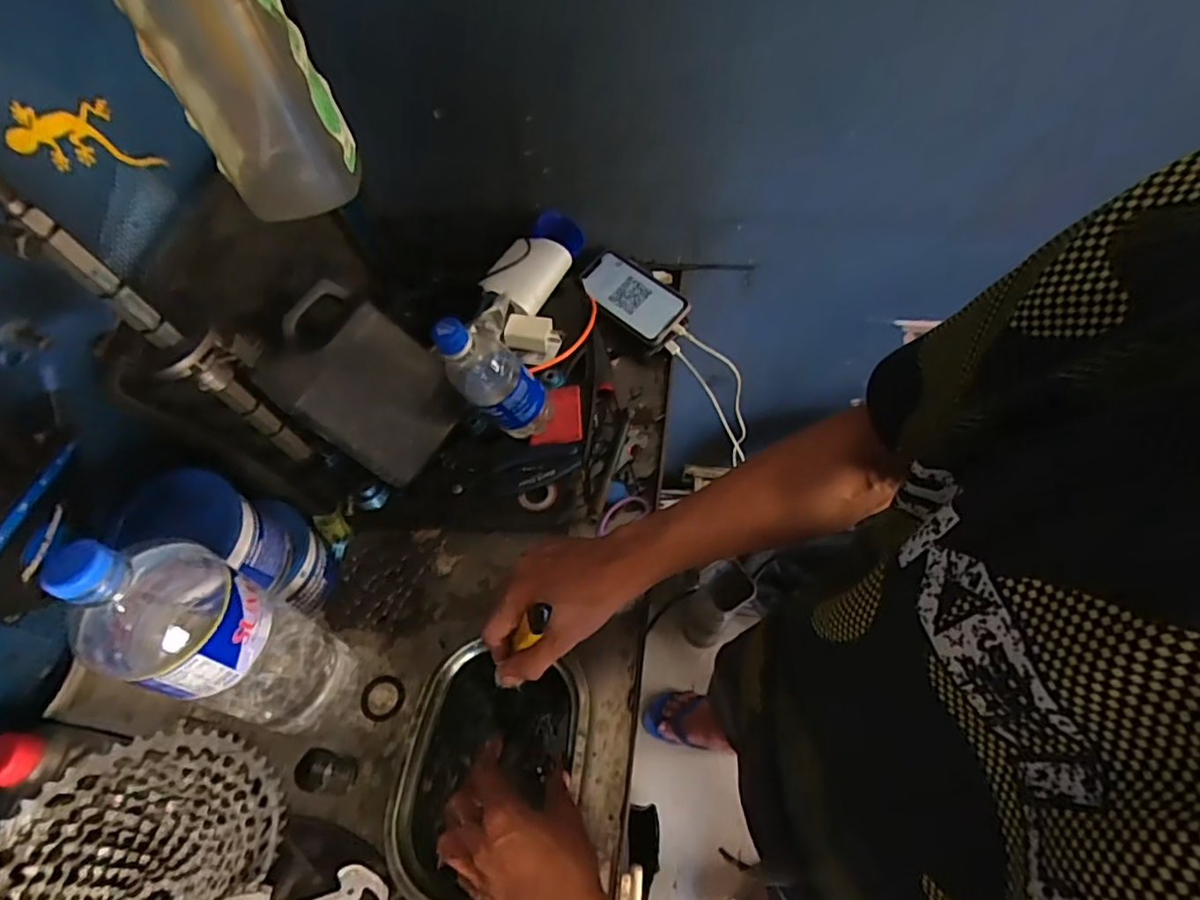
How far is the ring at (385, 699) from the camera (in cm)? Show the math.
Edges: (382, 675), (382, 722)
Real span ≈ 4.6 cm
Apparent span = 722 - 675 = 47 px
Focal length ≈ 600 px
Depth = focal length * real span / apparent span = 600 * 4.6 / 47 = 58.7 cm
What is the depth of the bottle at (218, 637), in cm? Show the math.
Edges: (39, 574), (357, 679)
Real span ≈ 24.8 cm
Apparent span = sqrt((357 - 39)^2 + (679 - 574)^2) = 335 px
Depth = focal length * real span / apparent span = 600 * 24.8 / 335 = 44.4 cm
